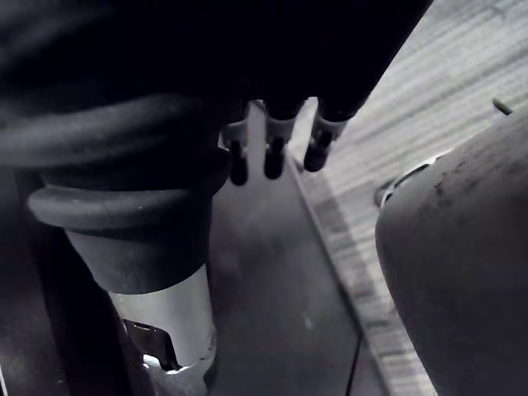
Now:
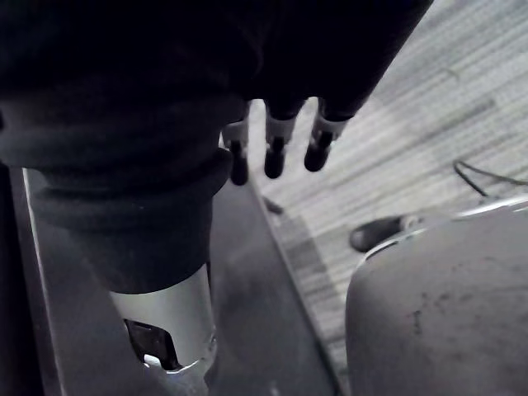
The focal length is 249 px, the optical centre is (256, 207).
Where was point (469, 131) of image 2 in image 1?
[512, 76]
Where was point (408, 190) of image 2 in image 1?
[442, 143]
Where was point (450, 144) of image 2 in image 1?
[491, 91]
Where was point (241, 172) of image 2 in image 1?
on the gripper
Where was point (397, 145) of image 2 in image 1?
[432, 93]
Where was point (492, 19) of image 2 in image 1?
out of view
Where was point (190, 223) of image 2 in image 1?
on the gripper
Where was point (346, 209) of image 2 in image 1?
[371, 166]
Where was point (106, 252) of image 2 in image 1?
on the gripper
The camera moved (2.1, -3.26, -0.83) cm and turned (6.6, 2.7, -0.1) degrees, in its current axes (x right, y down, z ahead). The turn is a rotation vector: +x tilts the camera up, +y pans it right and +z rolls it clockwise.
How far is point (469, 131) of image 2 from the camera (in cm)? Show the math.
In image 1: (512, 76)
Lens distortion: too large to triangulate
Depth ~ 48.5 cm
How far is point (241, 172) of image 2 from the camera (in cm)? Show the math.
In image 1: it moves with the camera, so can't triangulate
Depth ~ 18.2 cm
